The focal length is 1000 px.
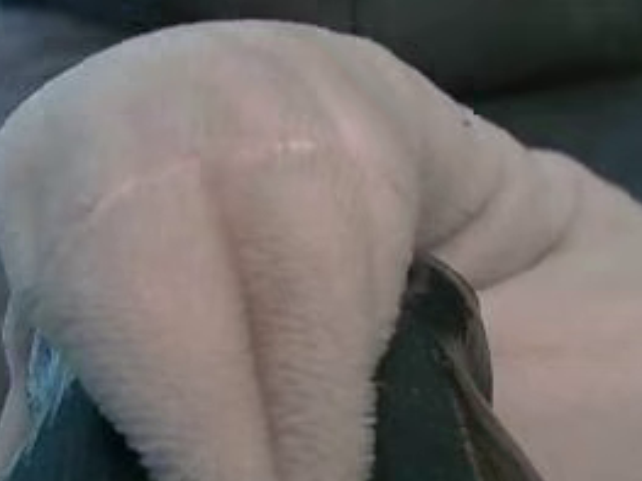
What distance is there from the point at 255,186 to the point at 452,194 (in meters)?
0.048

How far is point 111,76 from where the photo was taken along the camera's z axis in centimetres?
7.3

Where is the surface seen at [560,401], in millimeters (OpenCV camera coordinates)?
(24, 17, 107)

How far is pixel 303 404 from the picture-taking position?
0.061 metres

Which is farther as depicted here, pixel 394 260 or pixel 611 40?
pixel 611 40

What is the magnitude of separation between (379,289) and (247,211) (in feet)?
0.036

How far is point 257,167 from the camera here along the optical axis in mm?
67

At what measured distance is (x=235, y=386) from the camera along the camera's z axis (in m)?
0.060

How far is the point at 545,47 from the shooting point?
0.878 metres

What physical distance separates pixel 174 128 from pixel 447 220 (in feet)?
0.160

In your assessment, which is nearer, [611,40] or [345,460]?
[345,460]

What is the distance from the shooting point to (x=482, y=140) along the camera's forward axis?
11.7cm

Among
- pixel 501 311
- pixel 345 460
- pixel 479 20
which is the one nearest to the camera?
pixel 345 460

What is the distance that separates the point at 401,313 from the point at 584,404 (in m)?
0.040

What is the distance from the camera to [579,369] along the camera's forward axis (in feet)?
0.360

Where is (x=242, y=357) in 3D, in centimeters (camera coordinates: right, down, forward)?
(-0.5, 0.7, 6.1)

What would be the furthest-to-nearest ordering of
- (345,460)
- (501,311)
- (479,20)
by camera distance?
(479,20) → (501,311) → (345,460)

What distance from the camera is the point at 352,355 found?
64mm

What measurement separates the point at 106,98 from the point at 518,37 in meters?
0.834

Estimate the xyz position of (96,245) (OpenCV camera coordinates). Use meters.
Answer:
(-0.014, 0.000, 0.061)

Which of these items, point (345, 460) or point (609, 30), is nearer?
point (345, 460)

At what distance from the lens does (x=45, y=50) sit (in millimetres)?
747
